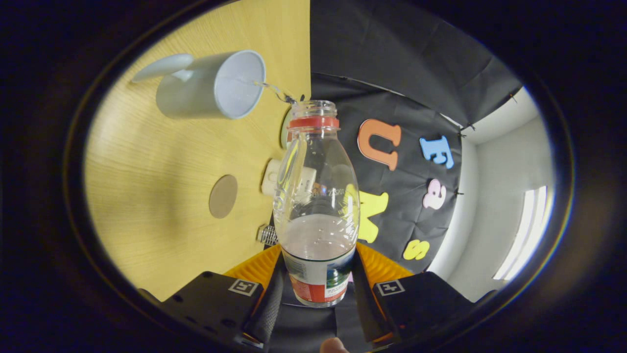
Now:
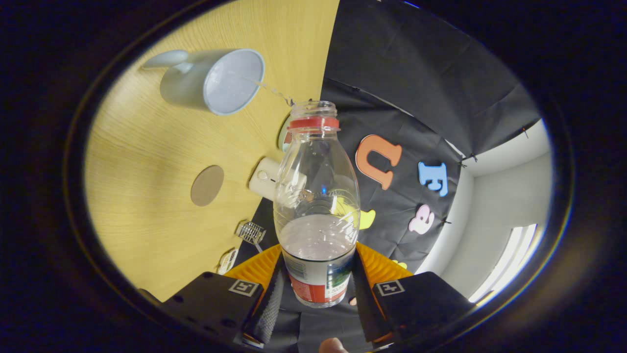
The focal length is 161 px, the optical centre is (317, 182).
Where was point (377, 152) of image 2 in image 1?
[378, 135]
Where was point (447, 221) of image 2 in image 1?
[460, 193]
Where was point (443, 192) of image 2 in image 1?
[449, 164]
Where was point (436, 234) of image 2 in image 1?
[451, 207]
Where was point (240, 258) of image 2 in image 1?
hidden
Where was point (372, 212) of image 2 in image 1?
[385, 194]
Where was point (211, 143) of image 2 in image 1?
[220, 153]
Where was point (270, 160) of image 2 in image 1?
[277, 160]
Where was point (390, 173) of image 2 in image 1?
[394, 154]
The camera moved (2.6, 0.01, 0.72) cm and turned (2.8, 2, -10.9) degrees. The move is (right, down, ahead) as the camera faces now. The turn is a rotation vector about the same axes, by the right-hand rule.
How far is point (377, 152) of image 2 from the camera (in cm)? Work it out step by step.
In image 1: (378, 135)
Lens distortion: too large to triangulate
Depth ≈ 91.2 cm
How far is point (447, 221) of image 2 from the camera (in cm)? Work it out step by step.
In image 1: (460, 193)
Lens distortion: too large to triangulate
Depth ≈ 107.0 cm
